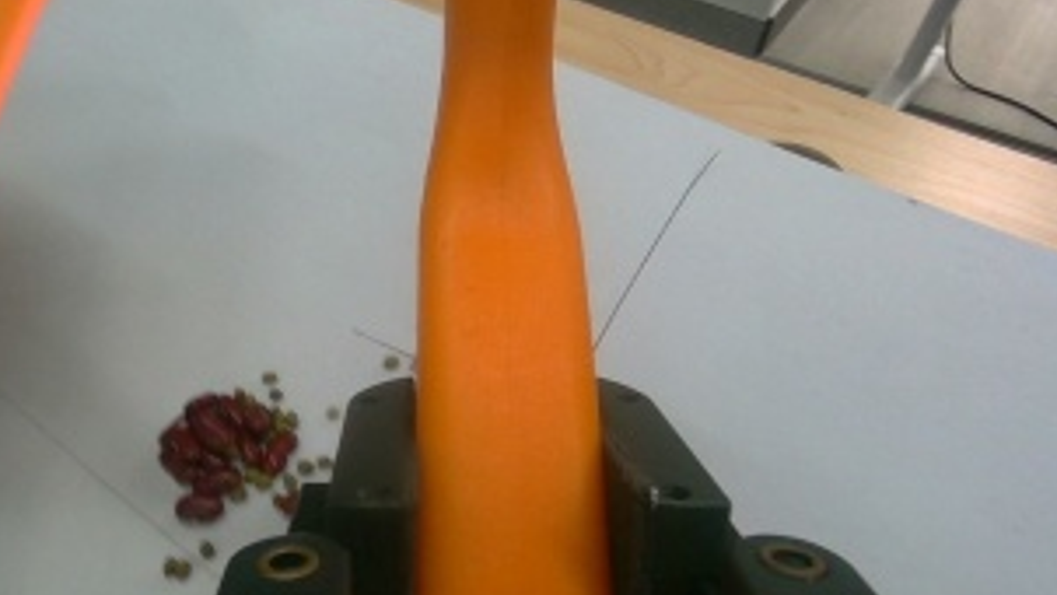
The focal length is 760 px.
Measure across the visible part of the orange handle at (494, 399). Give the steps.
Real size ≈ 2.1 cm
Endpoints: (421, 399), (593, 399)
Size in the image = 593 - 421 = 172 px
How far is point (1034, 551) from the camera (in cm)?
22.7
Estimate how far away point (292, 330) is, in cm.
27.8
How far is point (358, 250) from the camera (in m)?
0.303
